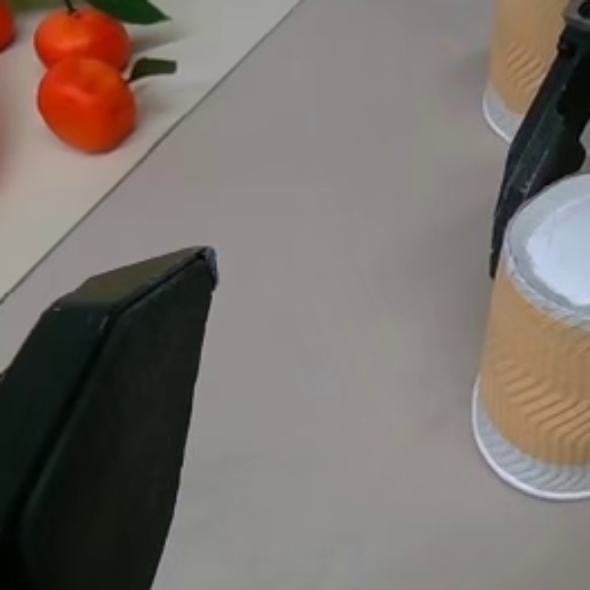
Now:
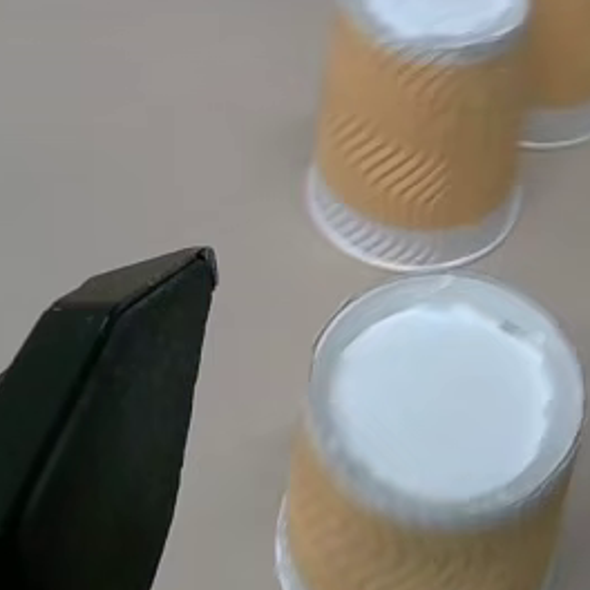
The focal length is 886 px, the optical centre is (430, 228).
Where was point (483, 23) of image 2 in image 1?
out of view
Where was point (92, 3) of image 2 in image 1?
[220, 252]
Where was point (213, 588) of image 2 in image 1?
out of view
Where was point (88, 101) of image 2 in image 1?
[243, 364]
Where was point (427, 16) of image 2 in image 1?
out of view
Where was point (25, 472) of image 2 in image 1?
on the gripper
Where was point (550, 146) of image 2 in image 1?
out of view
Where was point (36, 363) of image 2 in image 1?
on the gripper
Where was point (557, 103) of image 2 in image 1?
out of view
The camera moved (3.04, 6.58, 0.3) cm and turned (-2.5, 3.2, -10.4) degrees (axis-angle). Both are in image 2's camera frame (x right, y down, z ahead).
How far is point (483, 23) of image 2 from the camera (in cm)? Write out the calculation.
Match in image 1: out of view, so can't triangulate
Estimated depth ≈ 22.9 cm
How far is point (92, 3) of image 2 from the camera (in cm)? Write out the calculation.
Match in image 1: (220, 252)
Lens distortion: small
Corrected for the turn = (220, 252) rotated by (2.5, -3.2, 10.4) degrees = (170, 170)
Shift in y = 170 − 3 = 167 px
Pixels from centre = 170 − 228 = -58 px
Depth = (focal length × move down − pixels from centre × move ahead) / shift = (886 × 6.58 − (-58) × 0.3) / 167 = (5829.88 − (-17.4)) / 167 = 5847.28 / 167 = 35.0 cm
